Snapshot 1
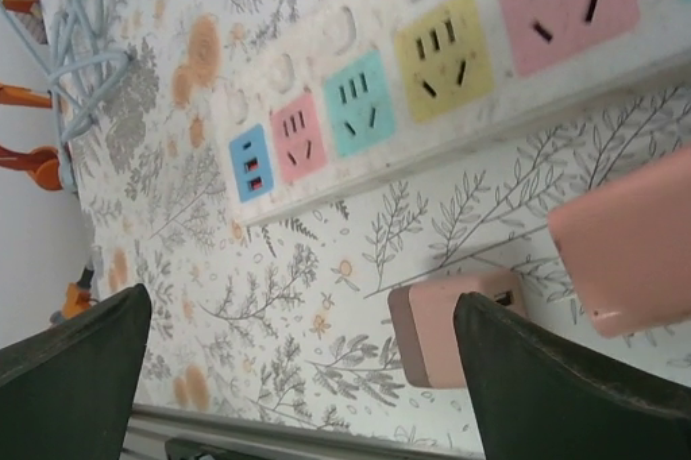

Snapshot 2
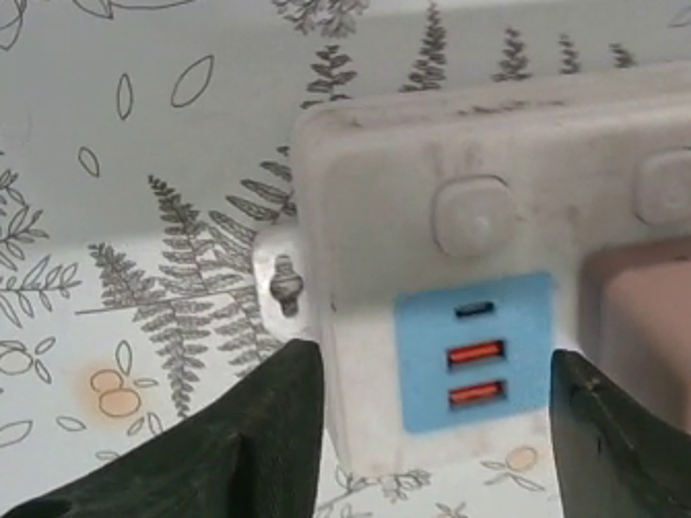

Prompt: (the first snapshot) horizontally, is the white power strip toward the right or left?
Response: Right

